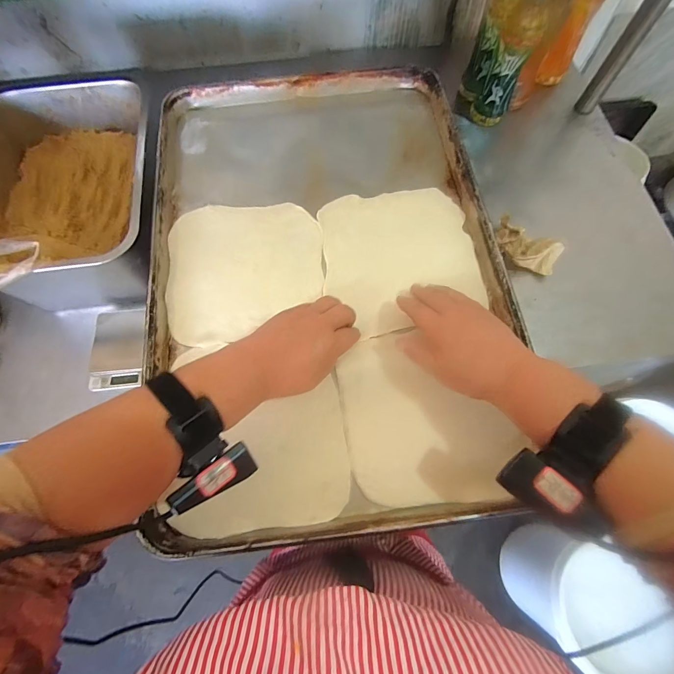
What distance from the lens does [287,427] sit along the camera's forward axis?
0.373 metres

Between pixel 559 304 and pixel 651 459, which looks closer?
pixel 651 459

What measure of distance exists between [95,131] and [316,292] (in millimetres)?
557

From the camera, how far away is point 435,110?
52.3cm

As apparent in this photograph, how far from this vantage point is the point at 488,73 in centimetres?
66.1

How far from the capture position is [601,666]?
0.785 meters

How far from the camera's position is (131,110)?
611mm

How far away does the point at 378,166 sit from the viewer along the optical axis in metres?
0.471

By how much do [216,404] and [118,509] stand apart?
0.088m

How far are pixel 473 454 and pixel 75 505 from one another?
321 mm

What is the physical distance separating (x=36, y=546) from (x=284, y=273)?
31.6 cm

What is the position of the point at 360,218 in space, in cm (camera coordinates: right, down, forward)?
(3.0, -15.3, 46.0)

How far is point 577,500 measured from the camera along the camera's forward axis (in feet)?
0.823

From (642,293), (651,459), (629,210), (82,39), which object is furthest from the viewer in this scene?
(82,39)

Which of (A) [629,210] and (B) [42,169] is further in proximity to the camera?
(A) [629,210]

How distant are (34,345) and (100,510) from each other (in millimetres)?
515

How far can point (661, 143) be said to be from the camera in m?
1.206

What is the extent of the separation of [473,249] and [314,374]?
264 mm

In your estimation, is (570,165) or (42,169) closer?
(42,169)

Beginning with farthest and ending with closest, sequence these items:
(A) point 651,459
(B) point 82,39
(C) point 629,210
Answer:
(B) point 82,39
(C) point 629,210
(A) point 651,459

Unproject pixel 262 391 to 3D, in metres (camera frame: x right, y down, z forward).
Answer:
(-0.064, 0.047, 0.305)

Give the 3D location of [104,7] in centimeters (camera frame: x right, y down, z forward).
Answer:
(-46.9, -66.7, 71.9)

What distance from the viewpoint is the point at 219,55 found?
83.8 centimetres
